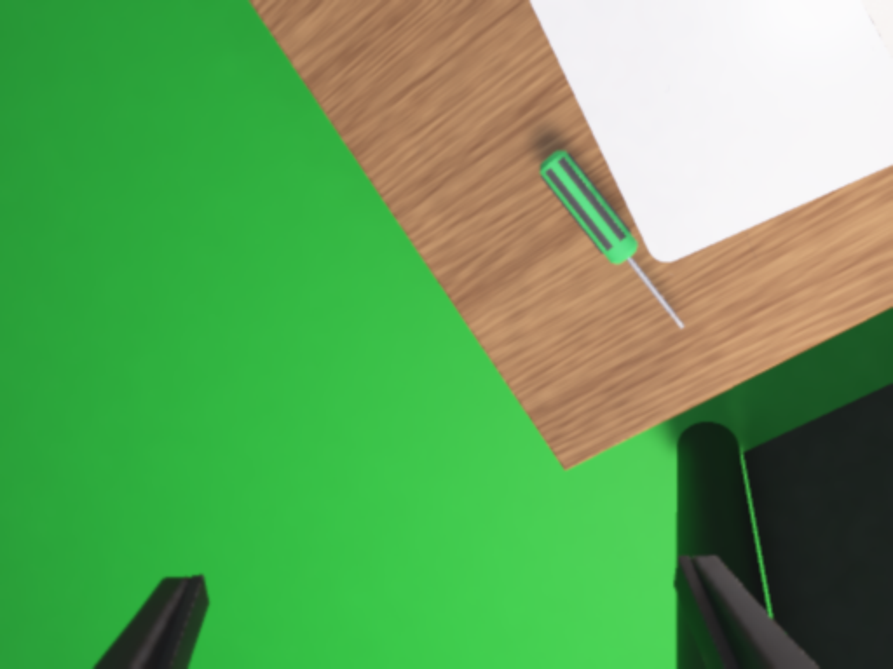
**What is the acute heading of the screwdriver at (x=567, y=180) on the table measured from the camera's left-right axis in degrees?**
49°.

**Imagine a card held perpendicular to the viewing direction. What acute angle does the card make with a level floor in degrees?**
23°.

